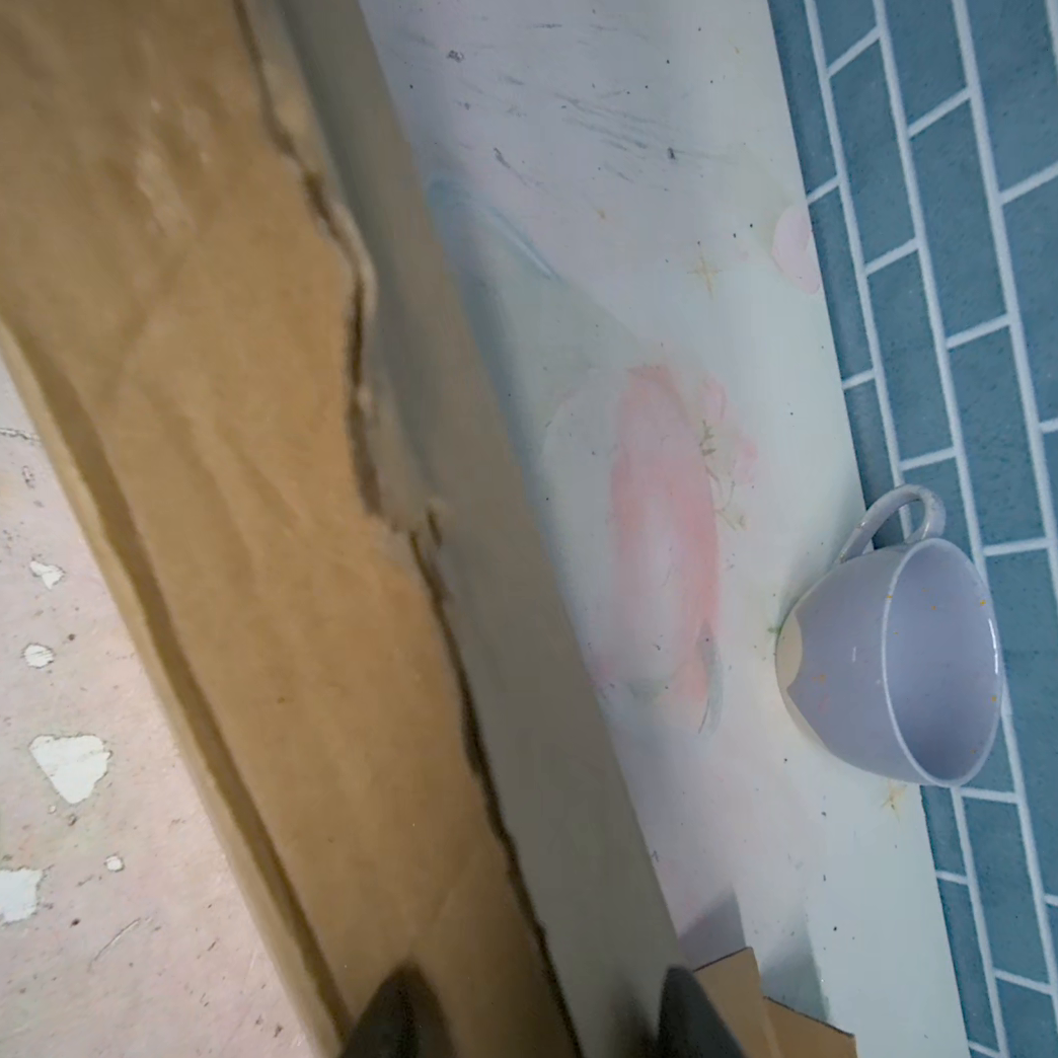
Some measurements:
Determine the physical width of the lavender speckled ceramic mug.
12.5 cm.
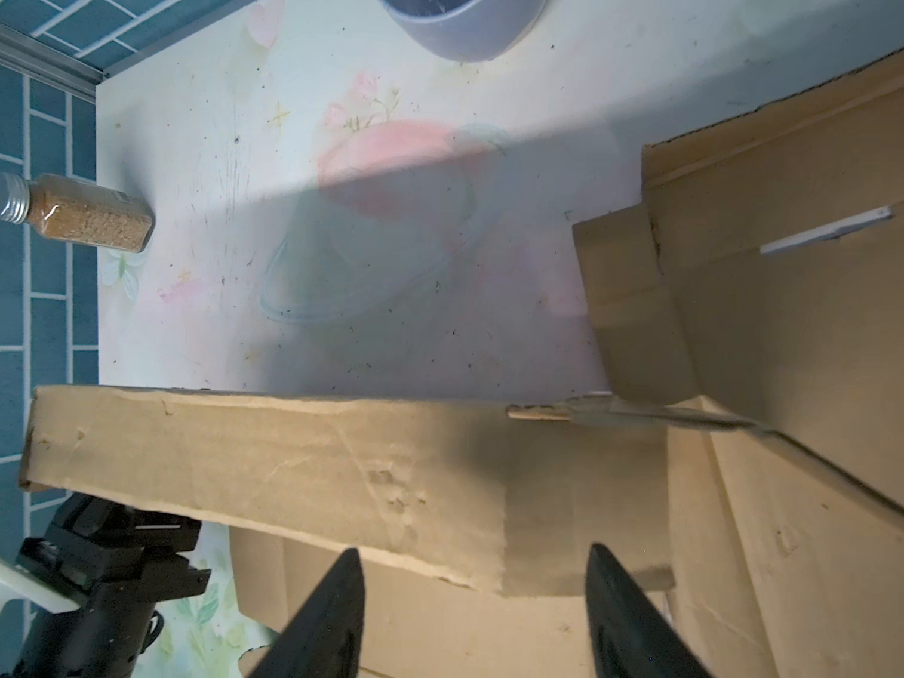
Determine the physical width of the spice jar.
6.0 cm.
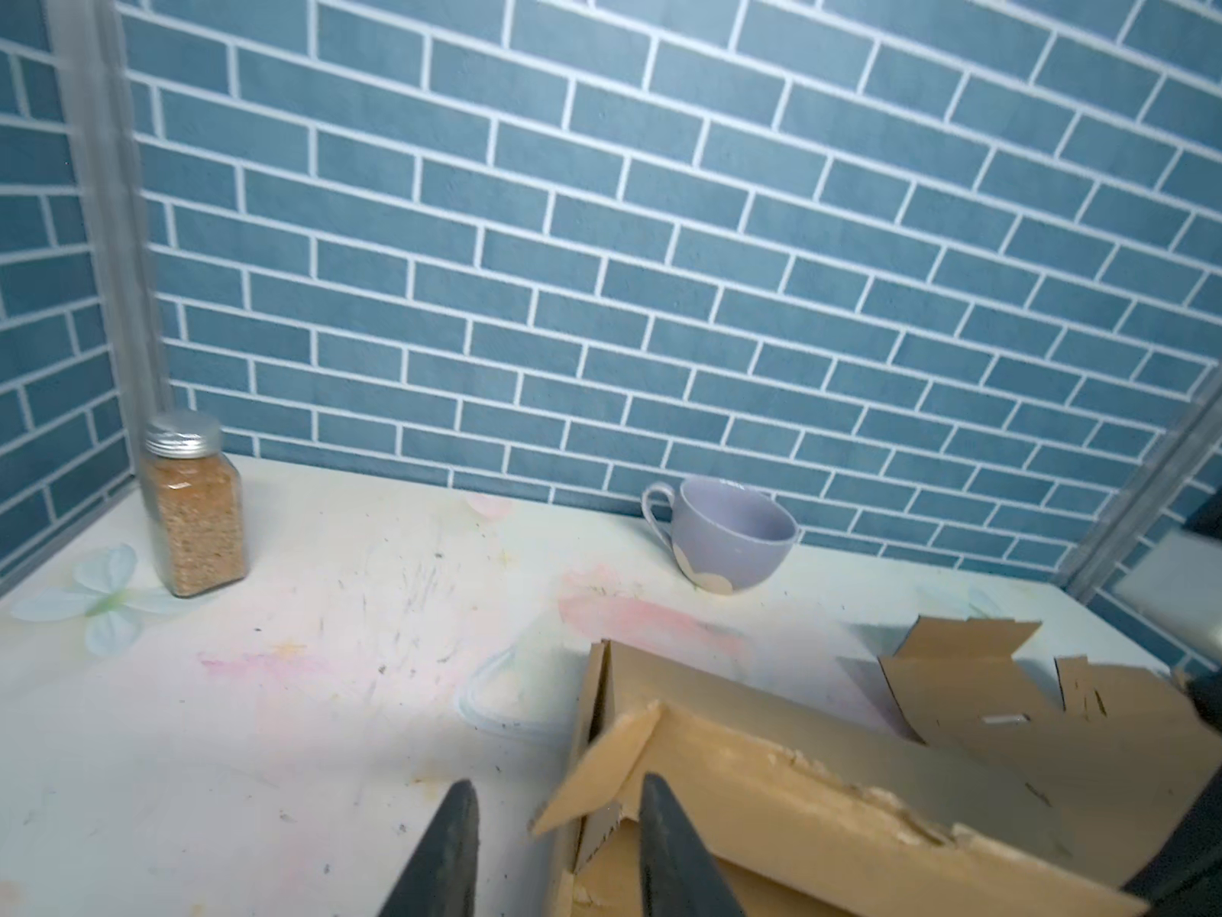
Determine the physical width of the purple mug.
13.8 cm.
